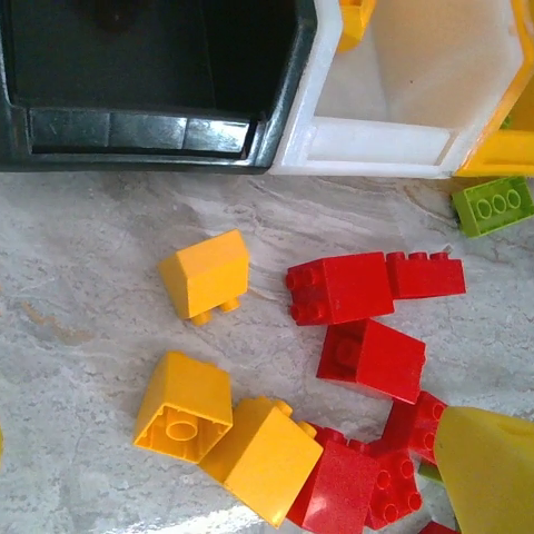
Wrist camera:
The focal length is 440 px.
Q1. From the gripper, is the black bin at (92, 83) toward the right or left edge of the image?
A1. left

Q2. in this photo, which way does the black bin at (92, 83) have to slide to end up at the white bin at (402, 106): right or left?
A2. right

Q3. Compared with the white bin at (402, 106), is the orange-yellow lego at (204, 277) further right or left in the photo?
A3. left

Q4. versus the orange-yellow lego at (204, 277), is the white bin at (402, 106) farther or closer in camera depth?
A4. farther

Q5. Should the black bin at (92, 83) go down or up in the frame in order to reach the orange-yellow lego at (204, 277)?
A5. down

Q6. Which direction in the image, down or up, should the white bin at (402, 106) be moved toward the orange-yellow lego at (204, 277)?
A6. down

